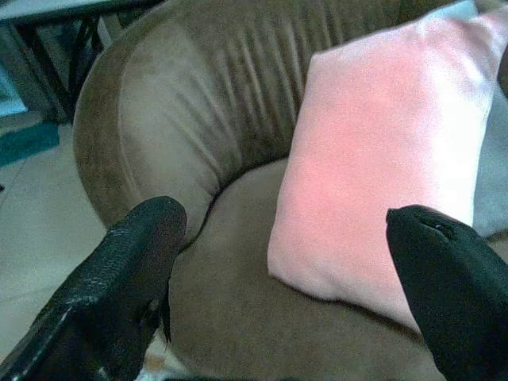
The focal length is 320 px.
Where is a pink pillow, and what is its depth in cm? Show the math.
Location: (390, 130)
Edge pixels: (353, 302), (420, 19)
Size in pixels = sqrt((420 - 353)**2 + (302 - 19)**2) = 291 px
True size ~ 37.6 cm
Depth = focal length * true size / size in pixels = 320 * 37.6 / 291 = 41.3 cm
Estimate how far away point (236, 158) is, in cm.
70.3
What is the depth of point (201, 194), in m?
0.622
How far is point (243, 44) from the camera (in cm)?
63.7
